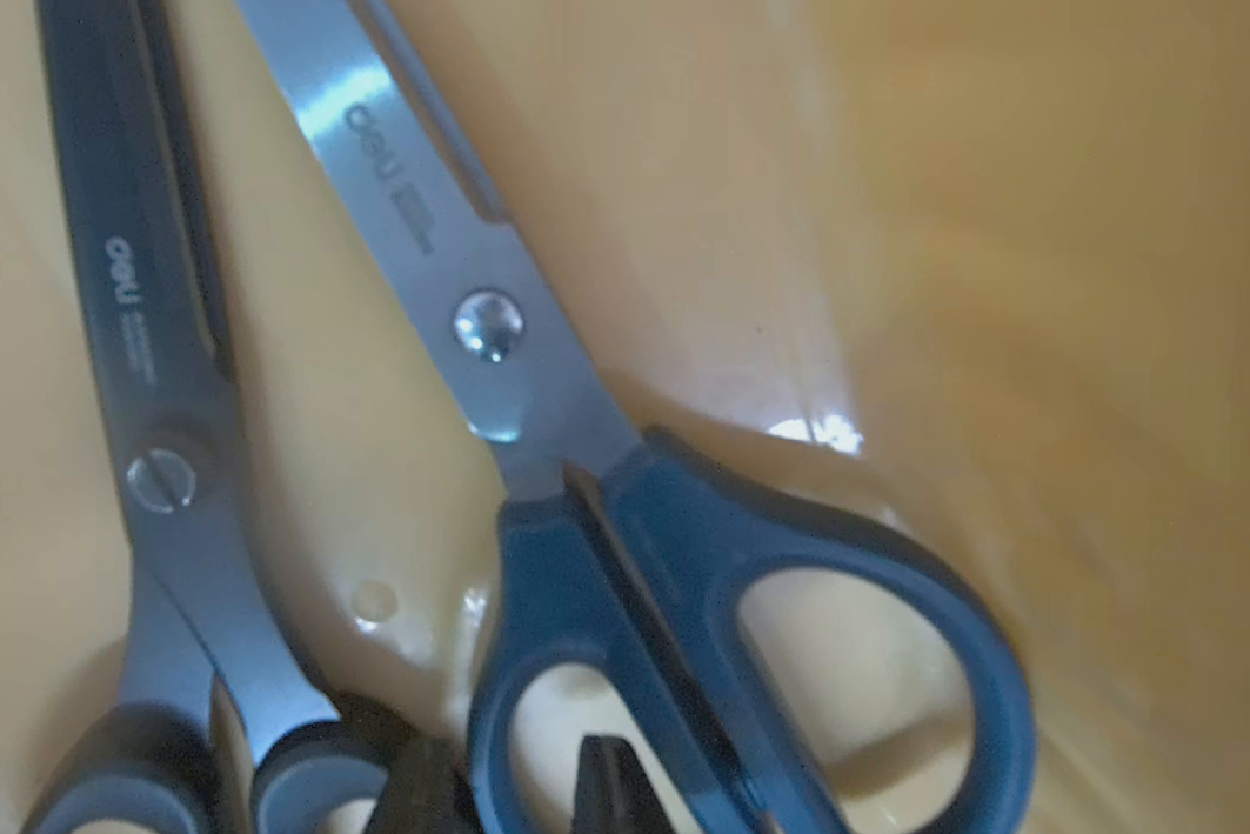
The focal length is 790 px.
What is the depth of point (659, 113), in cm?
8.7
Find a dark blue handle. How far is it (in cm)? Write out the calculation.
Pixel: (716, 532)
Edges: (715, 713), (960, 578)
Apparent size = sqrt((960 - 715)^2 + (713 - 578)^2) = 280 px
True size ≈ 3.3 cm
Depth = focal length * true size / apparent size = 790 * 3.3 / 280 = 9.3 cm
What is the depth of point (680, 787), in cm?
9.7
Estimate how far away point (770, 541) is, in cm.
9.2
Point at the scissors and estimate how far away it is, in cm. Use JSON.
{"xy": [637, 536], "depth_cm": 9.4}
